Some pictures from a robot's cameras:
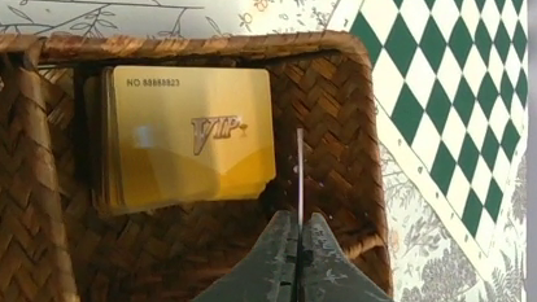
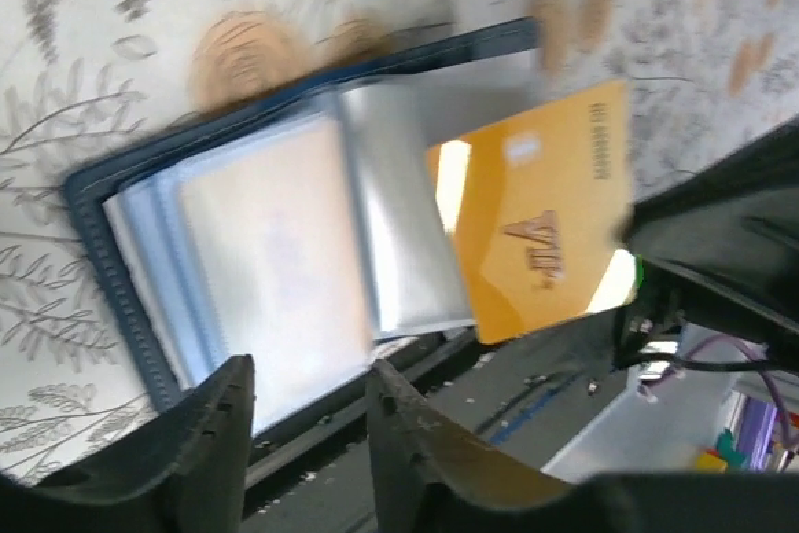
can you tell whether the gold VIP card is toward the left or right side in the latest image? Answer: right
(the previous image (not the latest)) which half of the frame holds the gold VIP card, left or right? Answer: left
